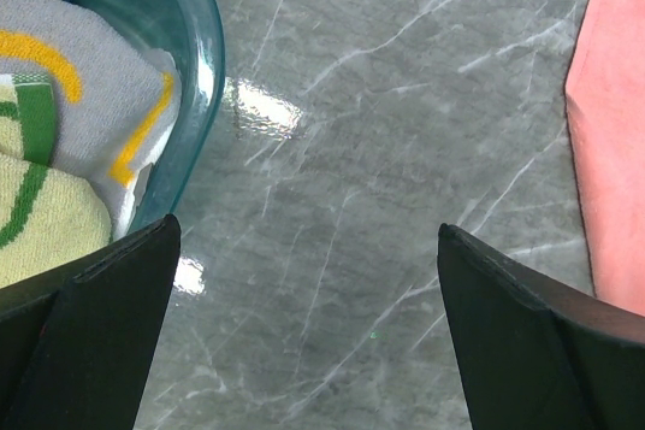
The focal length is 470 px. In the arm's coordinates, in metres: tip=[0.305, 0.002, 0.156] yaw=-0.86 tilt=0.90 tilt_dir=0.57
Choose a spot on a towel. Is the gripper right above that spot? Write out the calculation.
Towel: at (5, 110)
Spot straight below the gripper: (276, 207)
Gap right in the picture ≈ -0.126 m
Gap up in the picture ≈ 0.047 m
Picture right, in the arm's axes = (cos(yaw), sin(yaw)) = (cos(-0.86), sin(-0.86)) = (0.652, -0.758)
Picture up, in the arm's axes = (-sin(yaw), cos(yaw)) = (0.758, 0.652)
Move = gap right × picture right + gap up × picture up = -0.126 × (0.652, -0.758) + 0.047 × (0.758, 0.652) = (-0.047, 0.126) m
Goal = tip + move = (0.305, 0.002) + (-0.047, 0.126) = (0.258, 0.128) m
Length of the move = √((-0.047)² + 0.126²) = 0.134 m
Lined up (within 0.02 m)? 0.134 ≥ 0.02, so no
